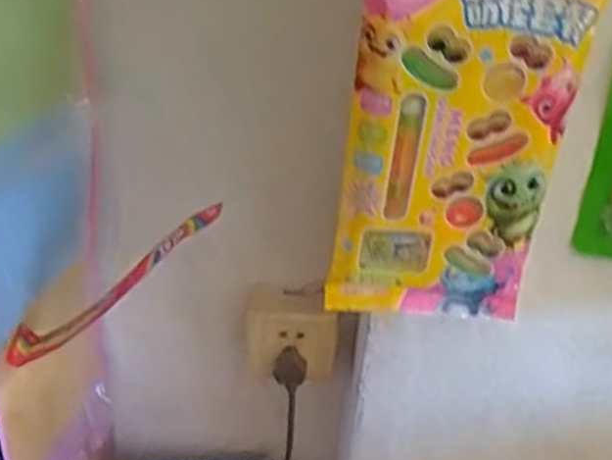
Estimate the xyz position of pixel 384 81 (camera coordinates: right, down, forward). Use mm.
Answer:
(50, -95, 492)

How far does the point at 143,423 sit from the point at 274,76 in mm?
430

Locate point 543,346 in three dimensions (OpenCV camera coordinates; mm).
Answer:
(204, 100, 665)

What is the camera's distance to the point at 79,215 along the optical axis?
26.44 inches

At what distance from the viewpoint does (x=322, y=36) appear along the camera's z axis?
29.26 inches

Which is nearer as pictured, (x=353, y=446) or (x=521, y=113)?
(x=521, y=113)

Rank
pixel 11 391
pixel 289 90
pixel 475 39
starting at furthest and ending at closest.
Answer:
pixel 289 90 → pixel 11 391 → pixel 475 39

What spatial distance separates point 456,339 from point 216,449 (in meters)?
0.373

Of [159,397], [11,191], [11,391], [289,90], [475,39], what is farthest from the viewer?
[159,397]

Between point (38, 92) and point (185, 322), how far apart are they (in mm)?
284

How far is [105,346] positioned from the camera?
85.2 cm

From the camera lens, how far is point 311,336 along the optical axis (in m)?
0.761

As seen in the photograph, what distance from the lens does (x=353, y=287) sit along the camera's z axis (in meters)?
0.596

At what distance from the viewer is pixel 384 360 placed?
0.683 m

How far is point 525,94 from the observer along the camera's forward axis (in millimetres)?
499

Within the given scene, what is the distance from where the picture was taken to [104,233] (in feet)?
2.286

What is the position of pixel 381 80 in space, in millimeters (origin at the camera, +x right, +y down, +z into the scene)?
(48, -95, 493)

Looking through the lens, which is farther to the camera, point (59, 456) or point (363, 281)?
point (59, 456)

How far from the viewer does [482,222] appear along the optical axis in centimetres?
55.5

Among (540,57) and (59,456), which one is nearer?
(540,57)

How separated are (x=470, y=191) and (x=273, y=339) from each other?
11.56 inches

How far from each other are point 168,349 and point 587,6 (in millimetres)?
576

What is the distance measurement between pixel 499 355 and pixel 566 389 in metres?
0.075
